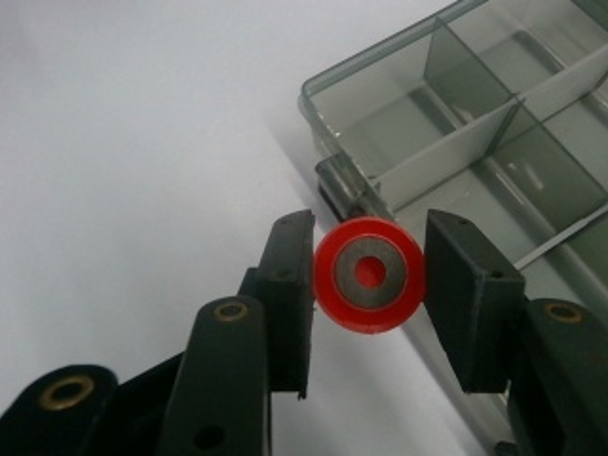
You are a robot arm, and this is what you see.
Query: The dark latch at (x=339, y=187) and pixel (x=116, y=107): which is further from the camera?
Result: pixel (x=116, y=107)
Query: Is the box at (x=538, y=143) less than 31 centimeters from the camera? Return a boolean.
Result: true
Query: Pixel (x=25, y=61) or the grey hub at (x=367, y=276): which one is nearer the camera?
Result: the grey hub at (x=367, y=276)
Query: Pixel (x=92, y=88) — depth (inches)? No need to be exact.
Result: 9 inches
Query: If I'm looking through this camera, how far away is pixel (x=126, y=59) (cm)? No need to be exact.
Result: 22 centimeters
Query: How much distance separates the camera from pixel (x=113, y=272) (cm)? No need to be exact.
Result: 18 centimeters
